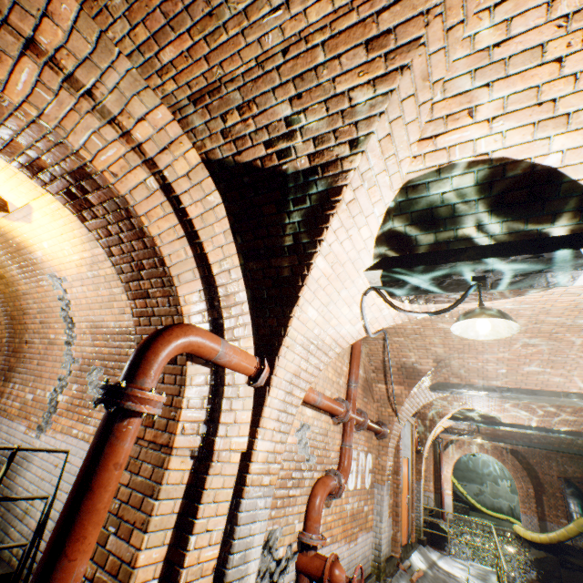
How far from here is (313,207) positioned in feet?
7.66

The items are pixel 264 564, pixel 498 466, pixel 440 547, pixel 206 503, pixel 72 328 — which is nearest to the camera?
pixel 206 503

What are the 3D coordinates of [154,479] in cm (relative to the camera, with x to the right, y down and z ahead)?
(-102, 139, 216)

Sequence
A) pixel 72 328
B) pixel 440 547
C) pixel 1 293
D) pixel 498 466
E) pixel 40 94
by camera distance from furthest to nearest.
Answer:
pixel 498 466 > pixel 440 547 > pixel 1 293 > pixel 72 328 > pixel 40 94

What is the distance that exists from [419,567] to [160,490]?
30.1 ft

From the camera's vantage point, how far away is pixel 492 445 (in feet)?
55.2

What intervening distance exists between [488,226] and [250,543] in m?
3.30

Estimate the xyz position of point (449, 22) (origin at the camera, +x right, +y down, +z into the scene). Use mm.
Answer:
(808, -1376, 1490)

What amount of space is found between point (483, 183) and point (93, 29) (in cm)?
269

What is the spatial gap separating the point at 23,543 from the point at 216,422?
10.6 feet

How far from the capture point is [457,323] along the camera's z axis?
243 centimetres

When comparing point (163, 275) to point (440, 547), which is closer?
point (163, 275)

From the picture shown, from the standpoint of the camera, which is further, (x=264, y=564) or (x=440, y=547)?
(x=440, y=547)

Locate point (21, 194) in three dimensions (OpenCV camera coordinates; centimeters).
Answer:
(-302, -109, 326)

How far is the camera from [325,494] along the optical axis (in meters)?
3.79

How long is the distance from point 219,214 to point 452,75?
6.12 ft

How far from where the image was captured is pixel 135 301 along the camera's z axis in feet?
8.59

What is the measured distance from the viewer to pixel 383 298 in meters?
2.98

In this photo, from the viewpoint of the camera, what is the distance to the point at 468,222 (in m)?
2.35

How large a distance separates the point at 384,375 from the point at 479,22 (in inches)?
235

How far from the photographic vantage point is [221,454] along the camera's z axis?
7.92 ft

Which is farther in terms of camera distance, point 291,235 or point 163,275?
point 291,235

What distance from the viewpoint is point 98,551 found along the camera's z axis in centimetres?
209
